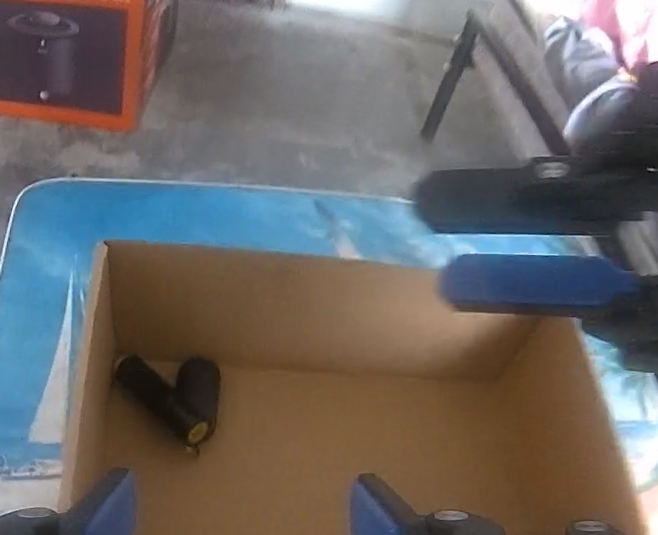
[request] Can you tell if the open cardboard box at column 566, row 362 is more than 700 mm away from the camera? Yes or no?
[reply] No.
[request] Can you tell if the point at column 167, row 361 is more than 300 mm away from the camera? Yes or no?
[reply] Yes.
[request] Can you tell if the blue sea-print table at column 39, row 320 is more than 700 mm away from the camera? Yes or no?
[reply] No.
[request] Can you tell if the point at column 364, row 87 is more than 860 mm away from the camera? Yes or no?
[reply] Yes.
